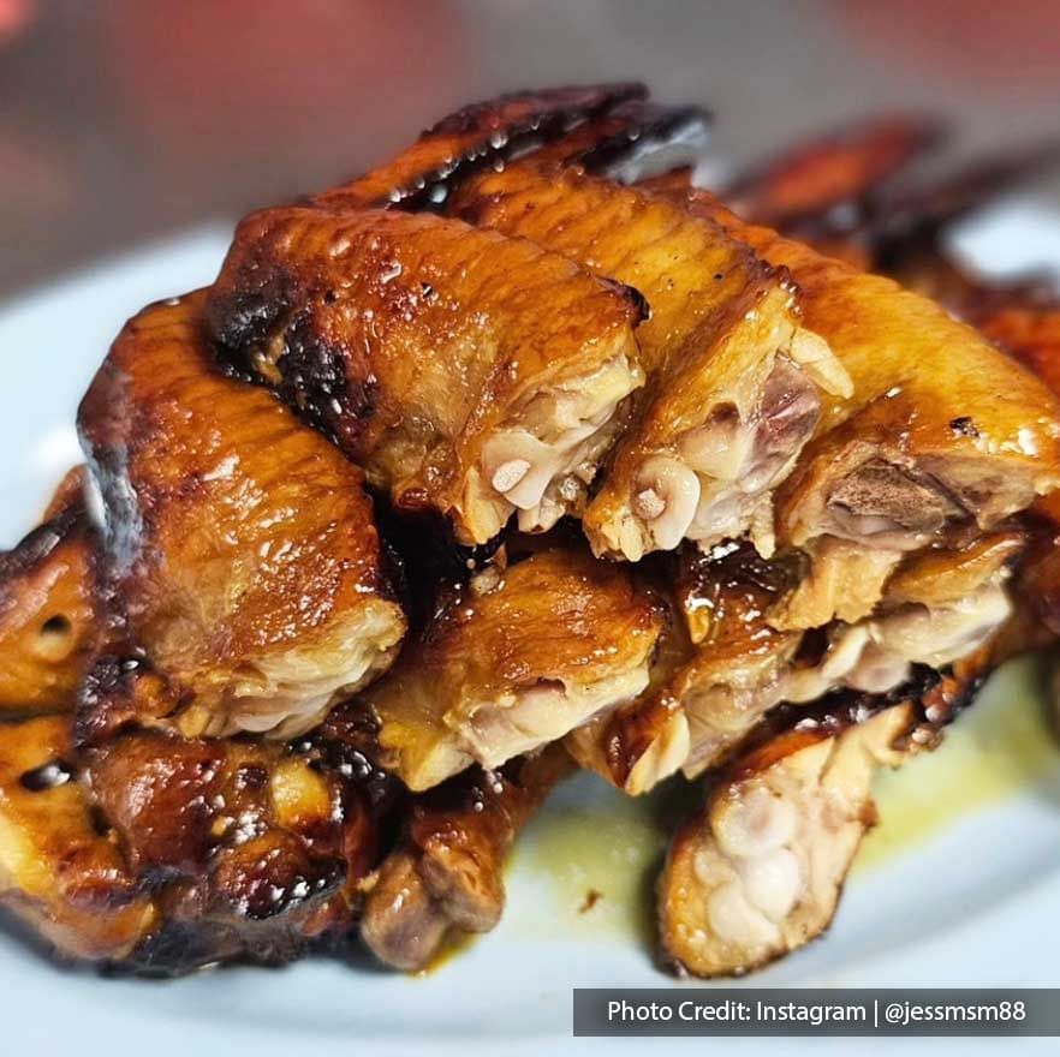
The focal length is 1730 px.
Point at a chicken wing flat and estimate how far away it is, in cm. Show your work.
Location: (233, 535)
Endpoints: (132, 322), (316, 718)
Apparent size = √((316 − 132)² + (718 − 322)²) = 437 px
Actual size ≈ 6.7 cm
Distance = focal length × actual size / apparent size = 1730 × 6.7 / 437 = 26.5 cm
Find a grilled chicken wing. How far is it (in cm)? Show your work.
Location: (900, 429)
Endpoints: (846, 267), (933, 541)
Apparent size = √((933 − 846)² + (541 − 267)²) = 287 px
Actual size ≈ 4.4 cm
Distance = focal length × actual size / apparent size = 1730 × 4.4 / 287 = 26.5 cm
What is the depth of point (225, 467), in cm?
26.4
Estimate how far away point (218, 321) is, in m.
0.284
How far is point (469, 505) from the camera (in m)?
0.251
